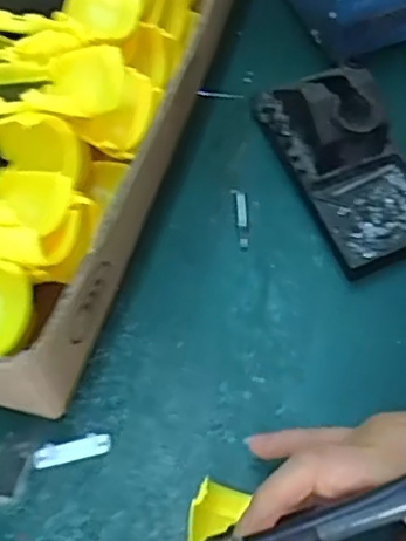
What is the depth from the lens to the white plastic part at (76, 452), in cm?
36.2
